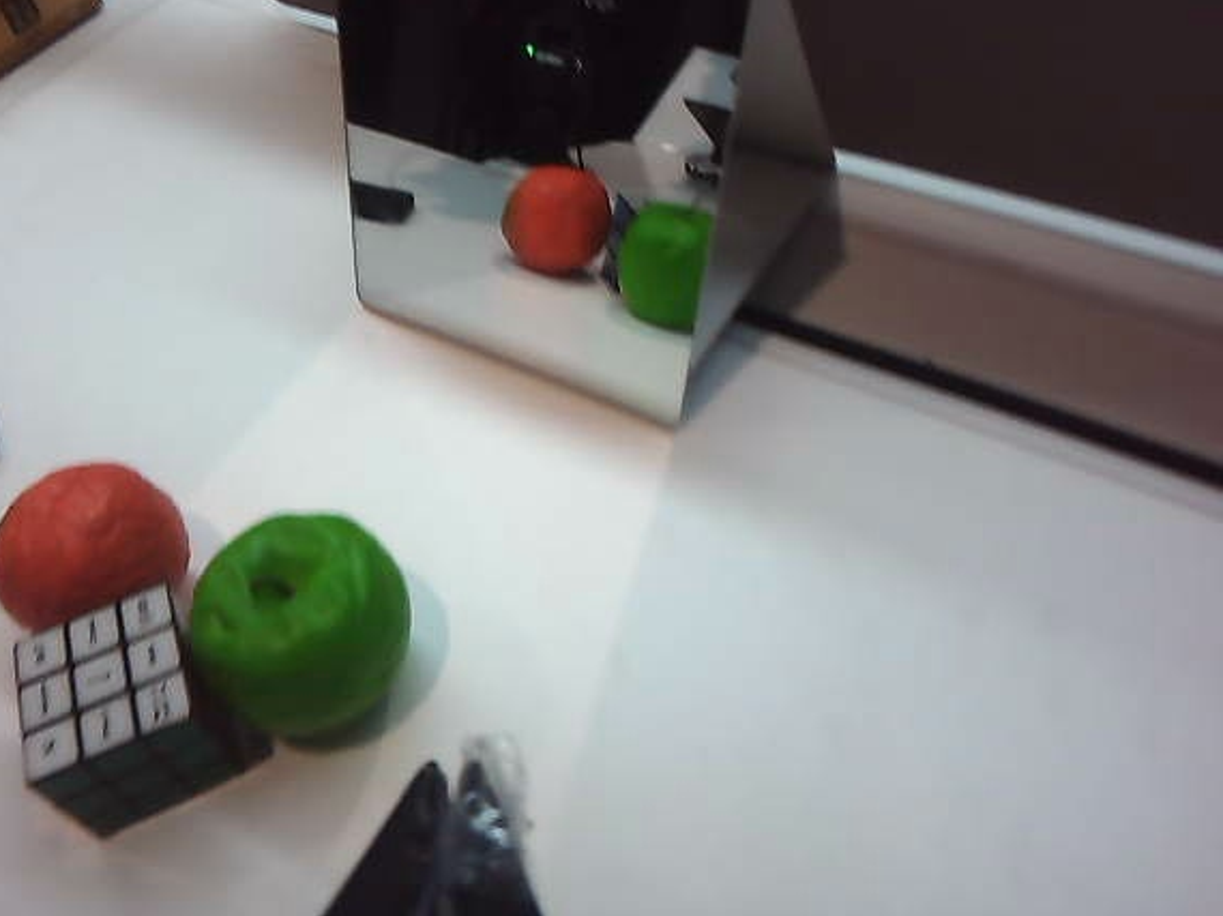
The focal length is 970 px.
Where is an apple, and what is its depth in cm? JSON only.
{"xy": [301, 618], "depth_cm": 34.6}
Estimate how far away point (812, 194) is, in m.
0.571
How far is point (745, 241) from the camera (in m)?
0.510
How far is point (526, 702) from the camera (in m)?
0.394
